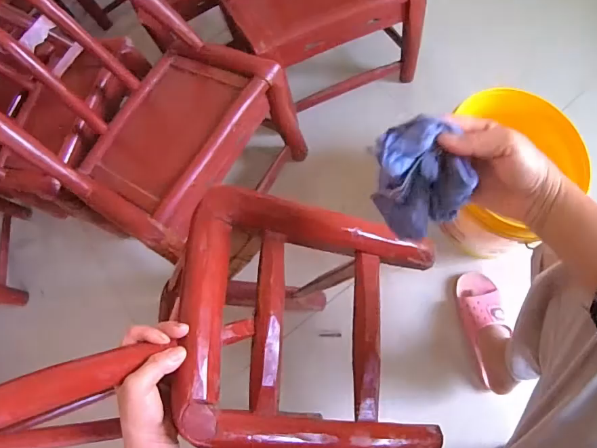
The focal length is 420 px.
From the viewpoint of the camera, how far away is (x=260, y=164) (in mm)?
1075

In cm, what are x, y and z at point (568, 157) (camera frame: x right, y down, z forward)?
(44.3, -12.7, 58.4)

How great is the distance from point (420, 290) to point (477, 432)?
12.51 inches

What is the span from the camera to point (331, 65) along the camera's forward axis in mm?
1029

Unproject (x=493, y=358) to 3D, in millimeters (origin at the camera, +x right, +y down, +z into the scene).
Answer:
(348, 231, 656)

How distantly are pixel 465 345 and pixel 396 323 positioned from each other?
0.150 metres

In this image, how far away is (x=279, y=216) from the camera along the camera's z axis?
463 millimetres

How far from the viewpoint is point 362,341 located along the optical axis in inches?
17.84

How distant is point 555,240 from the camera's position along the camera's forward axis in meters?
0.315

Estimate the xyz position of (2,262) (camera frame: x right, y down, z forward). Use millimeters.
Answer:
(-805, 72, 922)

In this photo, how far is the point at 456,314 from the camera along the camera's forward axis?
2.597 feet

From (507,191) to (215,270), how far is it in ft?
0.922

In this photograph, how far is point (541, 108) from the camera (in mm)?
588

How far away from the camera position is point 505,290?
2.503ft

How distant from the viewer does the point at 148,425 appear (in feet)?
1.088
